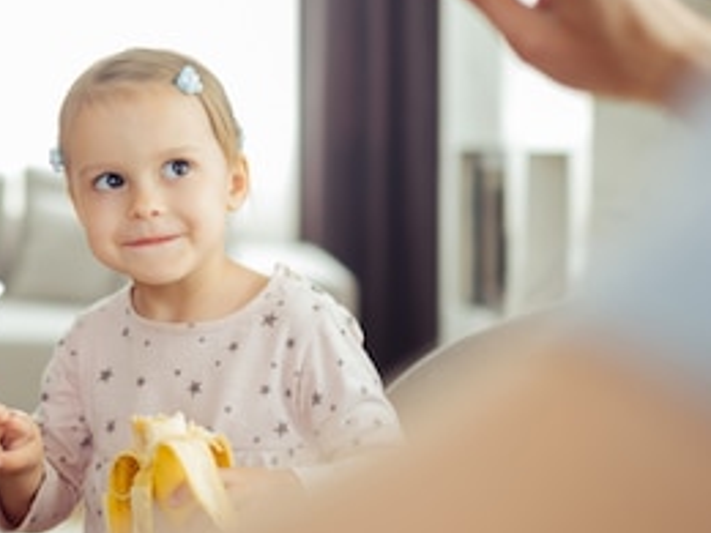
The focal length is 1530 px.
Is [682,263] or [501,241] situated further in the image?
[501,241]

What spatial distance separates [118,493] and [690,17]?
76 cm

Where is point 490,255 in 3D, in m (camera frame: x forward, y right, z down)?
(5.44, 0.46, -0.04)

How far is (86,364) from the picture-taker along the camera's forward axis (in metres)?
1.70

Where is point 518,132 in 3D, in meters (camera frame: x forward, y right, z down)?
(5.01, 0.52, -0.43)

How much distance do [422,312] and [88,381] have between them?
4645mm

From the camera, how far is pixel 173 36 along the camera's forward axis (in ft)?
19.6

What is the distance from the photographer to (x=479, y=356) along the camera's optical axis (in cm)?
140

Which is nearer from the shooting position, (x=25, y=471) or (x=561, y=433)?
(x=561, y=433)

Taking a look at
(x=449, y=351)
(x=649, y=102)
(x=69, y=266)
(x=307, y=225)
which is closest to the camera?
(x=649, y=102)

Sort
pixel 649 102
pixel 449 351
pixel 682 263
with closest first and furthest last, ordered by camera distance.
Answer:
pixel 682 263 → pixel 649 102 → pixel 449 351

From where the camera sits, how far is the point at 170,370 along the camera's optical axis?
1644 millimetres

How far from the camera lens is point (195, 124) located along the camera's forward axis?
1694 millimetres

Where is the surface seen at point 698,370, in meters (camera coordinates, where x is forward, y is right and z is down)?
(0.31, 0.07, 0.02)

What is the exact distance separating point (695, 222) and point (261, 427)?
131cm

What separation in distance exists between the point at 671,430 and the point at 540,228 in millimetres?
4521

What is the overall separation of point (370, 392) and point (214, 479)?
14.3 inches

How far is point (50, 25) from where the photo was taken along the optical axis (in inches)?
232

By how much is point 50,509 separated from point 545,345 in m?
1.31

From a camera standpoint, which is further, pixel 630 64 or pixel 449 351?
pixel 449 351

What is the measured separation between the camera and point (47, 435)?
5.47 ft

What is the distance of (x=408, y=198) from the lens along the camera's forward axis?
625cm

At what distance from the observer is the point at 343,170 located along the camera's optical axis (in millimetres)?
6195
